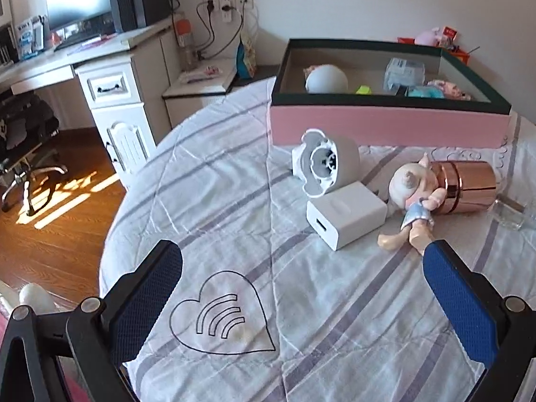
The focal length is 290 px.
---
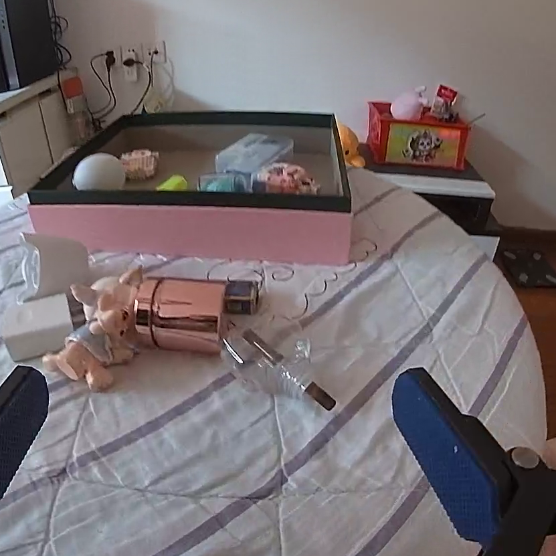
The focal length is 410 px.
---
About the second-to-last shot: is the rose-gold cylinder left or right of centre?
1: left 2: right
2
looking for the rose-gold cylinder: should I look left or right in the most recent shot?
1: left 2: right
1
